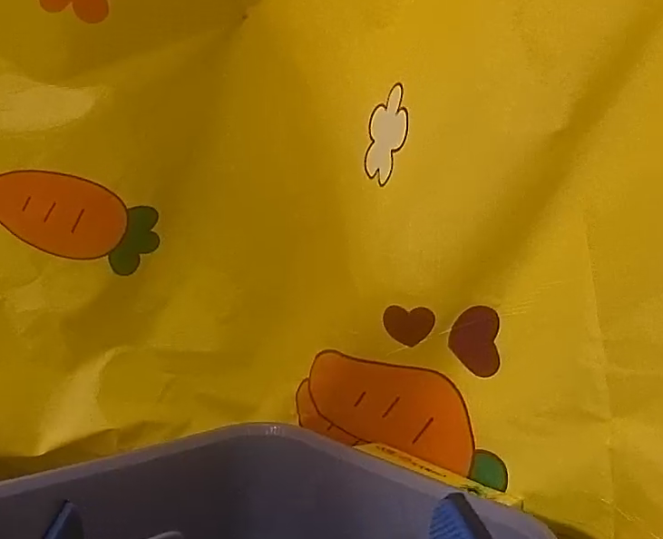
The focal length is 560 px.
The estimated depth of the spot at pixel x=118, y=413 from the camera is 49.1 cm.
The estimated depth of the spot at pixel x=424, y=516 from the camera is 26.7 cm.
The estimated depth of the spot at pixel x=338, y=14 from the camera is 40.5 cm.
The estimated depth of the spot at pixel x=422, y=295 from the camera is 37.0 cm.
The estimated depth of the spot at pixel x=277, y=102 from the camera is 47.2 cm.
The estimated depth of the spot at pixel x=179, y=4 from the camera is 45.2 cm.
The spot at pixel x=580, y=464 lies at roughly 32.1 cm from the camera.
